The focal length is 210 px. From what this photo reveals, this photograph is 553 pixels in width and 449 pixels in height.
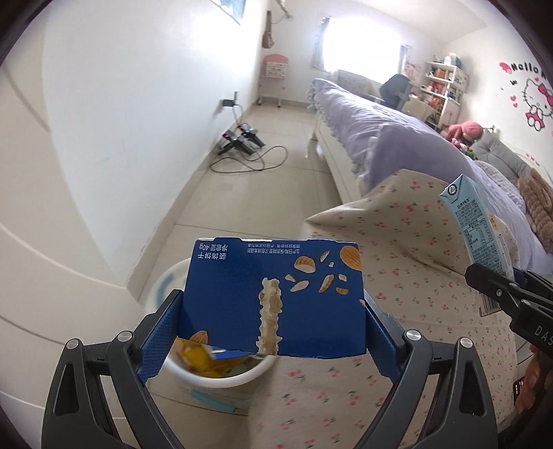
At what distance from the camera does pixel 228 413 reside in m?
0.364

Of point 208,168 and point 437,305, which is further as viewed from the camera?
point 208,168

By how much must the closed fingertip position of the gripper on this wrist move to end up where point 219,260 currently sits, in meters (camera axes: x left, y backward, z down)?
(0.023, 0.036, -0.022)

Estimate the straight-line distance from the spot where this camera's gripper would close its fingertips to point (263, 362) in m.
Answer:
0.144

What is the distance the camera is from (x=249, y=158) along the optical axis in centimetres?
125.8

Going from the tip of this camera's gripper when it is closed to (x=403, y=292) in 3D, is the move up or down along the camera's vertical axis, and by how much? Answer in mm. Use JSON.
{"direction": "down", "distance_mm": 63}

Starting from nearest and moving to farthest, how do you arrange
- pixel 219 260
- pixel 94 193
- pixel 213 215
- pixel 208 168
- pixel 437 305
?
pixel 219 260 → pixel 437 305 → pixel 94 193 → pixel 213 215 → pixel 208 168

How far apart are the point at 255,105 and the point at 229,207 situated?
218.8 centimetres

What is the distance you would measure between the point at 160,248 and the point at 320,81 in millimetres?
1560

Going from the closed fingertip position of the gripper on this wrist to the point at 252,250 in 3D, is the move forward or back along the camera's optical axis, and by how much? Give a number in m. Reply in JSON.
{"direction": "back", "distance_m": 0.036}

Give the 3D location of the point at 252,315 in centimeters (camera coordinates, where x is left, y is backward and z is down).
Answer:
(0.7, -8.1, 3.3)

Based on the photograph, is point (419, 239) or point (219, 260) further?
point (419, 239)

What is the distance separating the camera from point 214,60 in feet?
2.554

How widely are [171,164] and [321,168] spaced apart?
92.5 centimetres

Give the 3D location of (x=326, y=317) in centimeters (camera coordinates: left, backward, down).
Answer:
(-2.2, -7.8, 3.4)

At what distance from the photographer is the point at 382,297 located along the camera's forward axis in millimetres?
280

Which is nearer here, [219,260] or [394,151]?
[219,260]

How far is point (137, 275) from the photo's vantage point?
21.24 inches

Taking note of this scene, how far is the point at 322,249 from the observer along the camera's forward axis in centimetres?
9.1

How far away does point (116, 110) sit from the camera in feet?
1.057

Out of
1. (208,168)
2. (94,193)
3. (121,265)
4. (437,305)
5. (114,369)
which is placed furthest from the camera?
(208,168)

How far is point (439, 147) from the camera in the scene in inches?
10.33

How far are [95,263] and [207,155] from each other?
3.045 feet

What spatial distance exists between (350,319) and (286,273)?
3.3cm

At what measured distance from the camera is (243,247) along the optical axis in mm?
96

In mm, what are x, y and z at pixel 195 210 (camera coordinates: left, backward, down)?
(315, -859, -97)

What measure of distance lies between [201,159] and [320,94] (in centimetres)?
93.4
